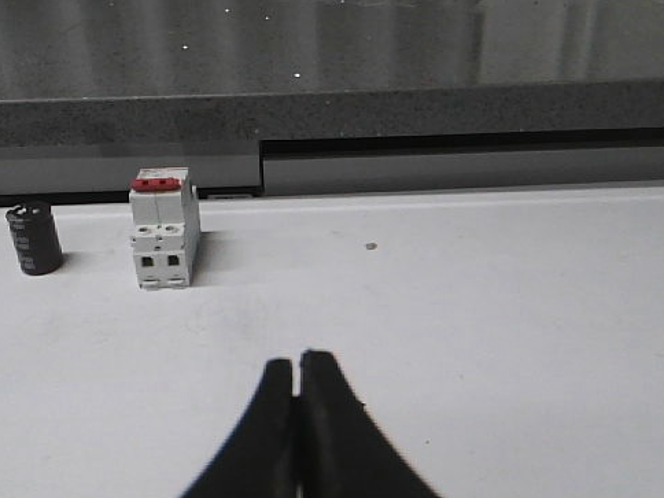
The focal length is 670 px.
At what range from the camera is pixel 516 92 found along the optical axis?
52.6 cm

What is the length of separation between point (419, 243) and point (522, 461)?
0.210 meters

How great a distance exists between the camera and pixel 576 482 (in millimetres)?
323

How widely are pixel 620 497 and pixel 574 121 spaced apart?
31.4 cm

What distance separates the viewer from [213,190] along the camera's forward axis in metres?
0.585

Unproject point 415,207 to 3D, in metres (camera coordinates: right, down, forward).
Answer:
(0.069, -0.034, 0.564)

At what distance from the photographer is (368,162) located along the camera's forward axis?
0.576 meters

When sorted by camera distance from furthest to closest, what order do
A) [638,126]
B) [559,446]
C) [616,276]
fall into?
[638,126] → [616,276] → [559,446]

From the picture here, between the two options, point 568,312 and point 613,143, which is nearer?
point 568,312

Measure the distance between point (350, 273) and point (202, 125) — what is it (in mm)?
170

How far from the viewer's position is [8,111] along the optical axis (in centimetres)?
51.4

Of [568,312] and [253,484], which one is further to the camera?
[568,312]

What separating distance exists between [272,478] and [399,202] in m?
0.506

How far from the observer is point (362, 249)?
1.669 ft

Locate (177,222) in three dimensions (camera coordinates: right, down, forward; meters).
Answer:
(-0.105, -0.018, 0.456)

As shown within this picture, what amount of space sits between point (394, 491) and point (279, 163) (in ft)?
1.674

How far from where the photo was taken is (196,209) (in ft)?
1.649

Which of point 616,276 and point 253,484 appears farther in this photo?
point 616,276

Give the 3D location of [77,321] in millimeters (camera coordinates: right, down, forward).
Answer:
(-165, 47, 435)

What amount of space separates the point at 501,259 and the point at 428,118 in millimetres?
126

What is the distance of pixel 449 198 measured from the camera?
1.897 feet

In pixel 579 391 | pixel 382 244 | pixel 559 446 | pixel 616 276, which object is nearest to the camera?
pixel 559 446

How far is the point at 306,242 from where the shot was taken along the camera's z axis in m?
0.518
